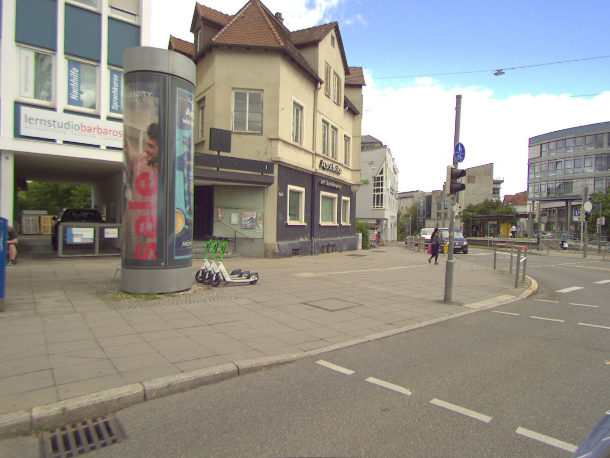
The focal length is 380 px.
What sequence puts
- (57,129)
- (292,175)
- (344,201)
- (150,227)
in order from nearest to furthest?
(150,227) < (57,129) < (292,175) < (344,201)

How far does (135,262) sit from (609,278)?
1414 centimetres

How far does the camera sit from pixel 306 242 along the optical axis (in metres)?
19.1

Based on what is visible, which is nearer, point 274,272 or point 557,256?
point 274,272

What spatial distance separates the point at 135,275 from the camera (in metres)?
7.66

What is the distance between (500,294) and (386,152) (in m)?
32.5

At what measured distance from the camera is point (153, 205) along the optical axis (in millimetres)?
7692

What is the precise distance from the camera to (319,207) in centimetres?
2027

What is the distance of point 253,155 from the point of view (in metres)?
16.4

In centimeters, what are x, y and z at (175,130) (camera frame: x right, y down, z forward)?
(-264, -193, 778)

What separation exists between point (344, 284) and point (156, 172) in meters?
5.14

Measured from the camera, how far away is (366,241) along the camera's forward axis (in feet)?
95.3

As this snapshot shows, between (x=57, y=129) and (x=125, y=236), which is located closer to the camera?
(x=125, y=236)

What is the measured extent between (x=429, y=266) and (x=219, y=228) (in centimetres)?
874

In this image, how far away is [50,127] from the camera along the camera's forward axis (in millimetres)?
11458

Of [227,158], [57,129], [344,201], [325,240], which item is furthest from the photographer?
[344,201]

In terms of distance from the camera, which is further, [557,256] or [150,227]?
[557,256]

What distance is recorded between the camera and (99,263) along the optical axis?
1180 cm

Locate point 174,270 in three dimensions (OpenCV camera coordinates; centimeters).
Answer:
(-268, 82, 784)

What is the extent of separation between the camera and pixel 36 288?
7797 mm

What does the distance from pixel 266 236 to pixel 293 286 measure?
24.2 feet

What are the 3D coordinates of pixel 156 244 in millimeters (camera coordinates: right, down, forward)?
(-2998, 299, 7717)

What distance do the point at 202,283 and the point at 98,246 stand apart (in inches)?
241
